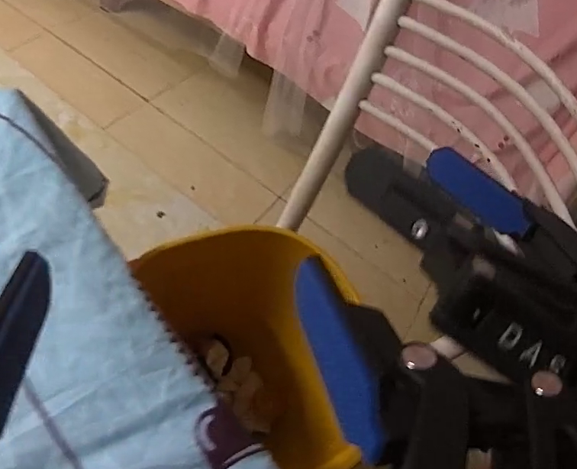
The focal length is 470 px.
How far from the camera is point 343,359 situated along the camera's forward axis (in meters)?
0.097

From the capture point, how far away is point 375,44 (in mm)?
479

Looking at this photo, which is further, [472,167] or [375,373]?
[472,167]

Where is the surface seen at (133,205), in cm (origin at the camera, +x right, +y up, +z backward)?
(-39.1, 6.9, -114.6)

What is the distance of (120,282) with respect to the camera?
23.0 centimetres

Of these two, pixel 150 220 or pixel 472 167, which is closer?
pixel 472 167

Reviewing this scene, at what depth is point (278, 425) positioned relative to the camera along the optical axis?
0.518 metres

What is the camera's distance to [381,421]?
0.079 metres

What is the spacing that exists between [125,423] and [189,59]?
1532 millimetres

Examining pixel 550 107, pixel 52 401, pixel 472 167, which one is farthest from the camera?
pixel 550 107

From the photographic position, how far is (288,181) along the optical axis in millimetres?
1367

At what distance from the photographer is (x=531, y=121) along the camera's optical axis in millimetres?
1080

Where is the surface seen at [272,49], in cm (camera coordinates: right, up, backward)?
(-3.1, 50.7, -123.6)

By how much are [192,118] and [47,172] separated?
118.8 cm

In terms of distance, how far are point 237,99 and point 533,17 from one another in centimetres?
96.2

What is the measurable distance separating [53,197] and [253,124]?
49.48 inches

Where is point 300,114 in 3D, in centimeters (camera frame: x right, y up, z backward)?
(4.0, 34.6, -135.4)

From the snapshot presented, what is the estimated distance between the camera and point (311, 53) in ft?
3.941

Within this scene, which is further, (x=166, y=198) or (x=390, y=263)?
(x=390, y=263)

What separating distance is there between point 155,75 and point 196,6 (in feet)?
0.951

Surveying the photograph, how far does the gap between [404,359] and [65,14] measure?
182.2cm

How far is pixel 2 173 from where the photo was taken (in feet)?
0.766

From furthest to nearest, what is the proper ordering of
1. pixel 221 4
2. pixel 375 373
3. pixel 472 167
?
1. pixel 221 4
2. pixel 472 167
3. pixel 375 373
